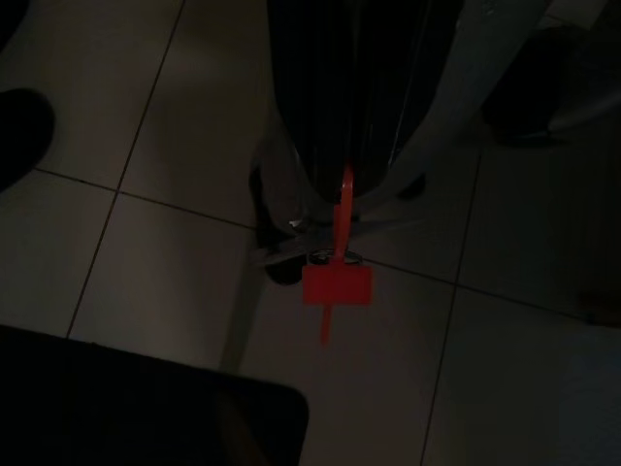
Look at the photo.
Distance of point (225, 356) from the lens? 0.637 m, roughly.
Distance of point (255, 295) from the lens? 0.651 m, roughly.
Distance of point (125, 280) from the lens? 0.623 m, roughly.
